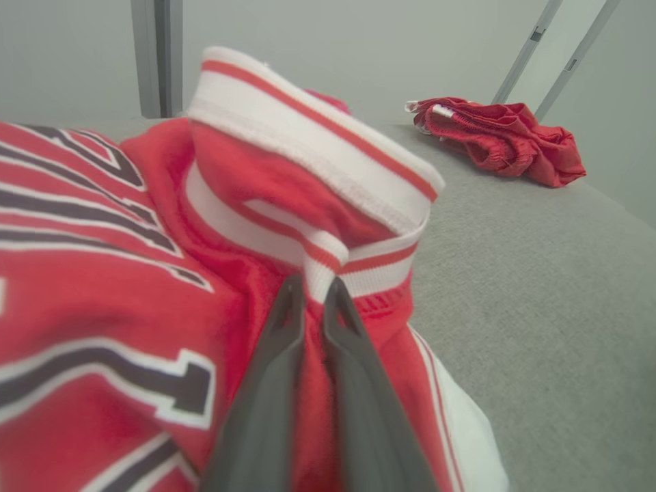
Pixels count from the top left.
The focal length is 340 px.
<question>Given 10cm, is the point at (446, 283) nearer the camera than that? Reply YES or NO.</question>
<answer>NO</answer>
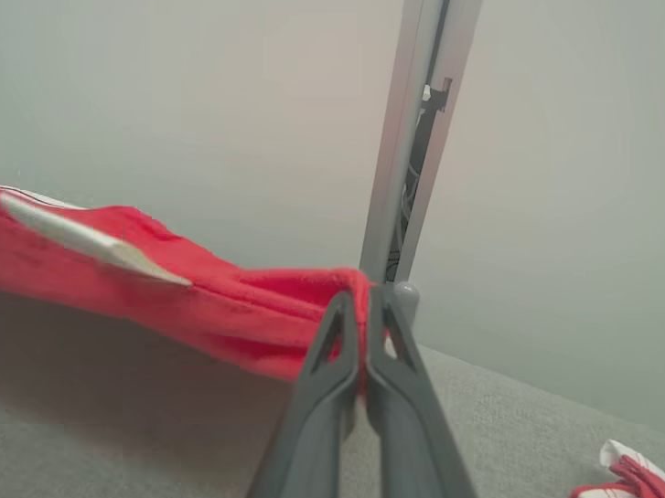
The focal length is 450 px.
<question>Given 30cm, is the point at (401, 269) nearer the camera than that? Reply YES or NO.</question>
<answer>NO</answer>
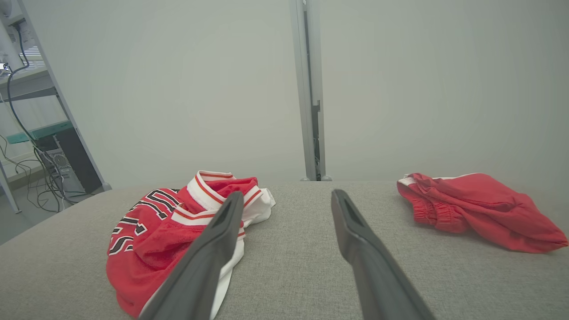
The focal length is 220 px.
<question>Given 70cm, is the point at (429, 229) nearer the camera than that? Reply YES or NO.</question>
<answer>YES</answer>
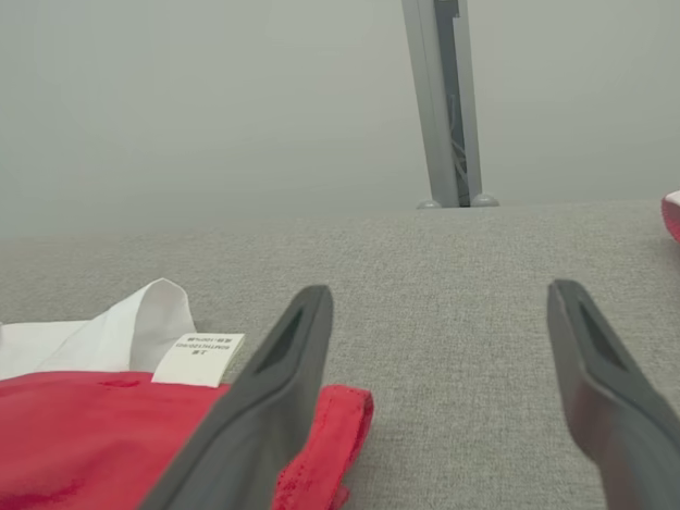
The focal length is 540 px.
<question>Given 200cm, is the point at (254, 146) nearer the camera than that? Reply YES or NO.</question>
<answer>YES</answer>
